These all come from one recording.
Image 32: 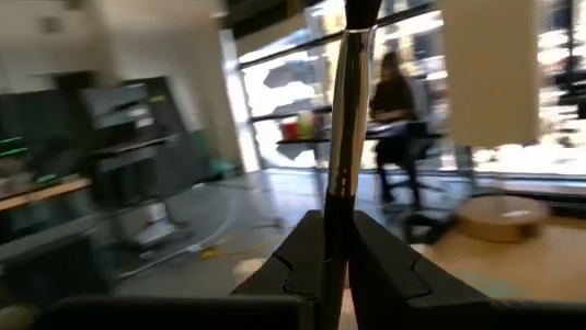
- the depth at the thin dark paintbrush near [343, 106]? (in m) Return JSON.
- {"value_m": 0.08}
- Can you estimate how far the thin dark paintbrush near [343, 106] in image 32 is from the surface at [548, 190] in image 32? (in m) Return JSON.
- {"value_m": 0.80}
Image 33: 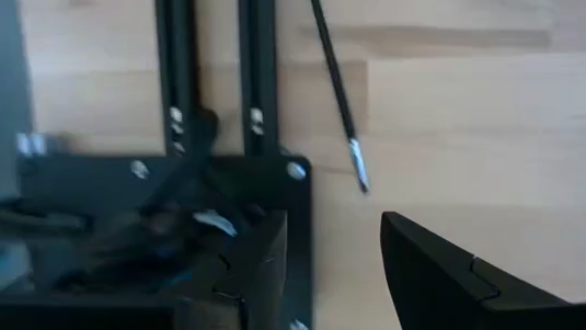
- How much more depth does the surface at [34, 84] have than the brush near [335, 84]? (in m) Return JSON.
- {"value_m": 0.04}
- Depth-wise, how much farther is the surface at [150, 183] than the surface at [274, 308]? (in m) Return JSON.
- {"value_m": 0.15}
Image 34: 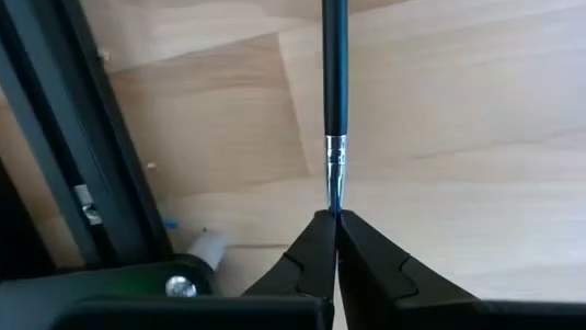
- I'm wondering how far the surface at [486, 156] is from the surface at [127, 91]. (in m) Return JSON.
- {"value_m": 0.11}
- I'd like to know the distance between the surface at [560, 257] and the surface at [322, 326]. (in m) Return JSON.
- {"value_m": 0.12}
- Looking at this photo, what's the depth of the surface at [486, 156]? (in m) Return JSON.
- {"value_m": 0.11}
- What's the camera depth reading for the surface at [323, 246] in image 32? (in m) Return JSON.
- {"value_m": 0.08}
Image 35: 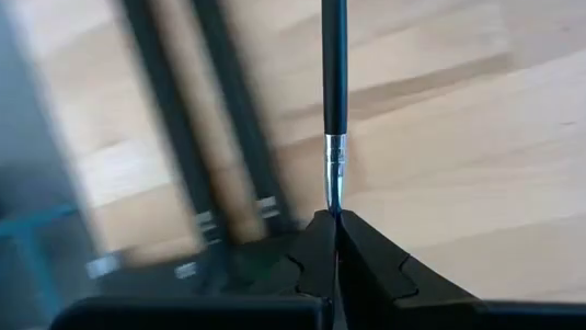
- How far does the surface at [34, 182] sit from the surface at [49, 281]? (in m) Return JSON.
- {"value_m": 0.38}
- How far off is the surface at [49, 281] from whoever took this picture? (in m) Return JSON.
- {"value_m": 1.32}
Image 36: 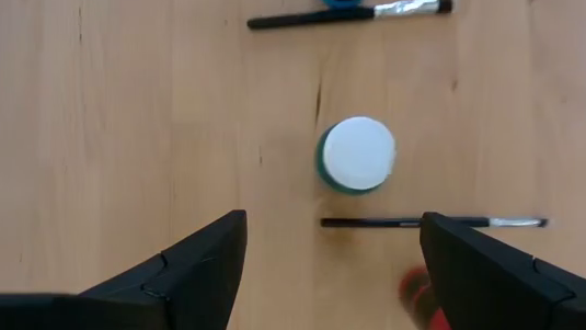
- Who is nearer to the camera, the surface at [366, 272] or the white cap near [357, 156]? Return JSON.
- {"value": "white cap near [357, 156]"}
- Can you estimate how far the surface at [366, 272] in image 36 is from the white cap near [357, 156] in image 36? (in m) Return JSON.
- {"value_m": 0.12}
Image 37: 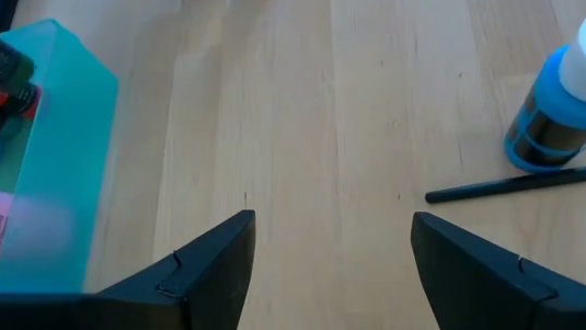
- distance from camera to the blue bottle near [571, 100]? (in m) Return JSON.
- {"value_m": 0.13}
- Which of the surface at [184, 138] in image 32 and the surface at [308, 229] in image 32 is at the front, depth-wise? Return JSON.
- {"value": "surface at [308, 229] in image 32"}
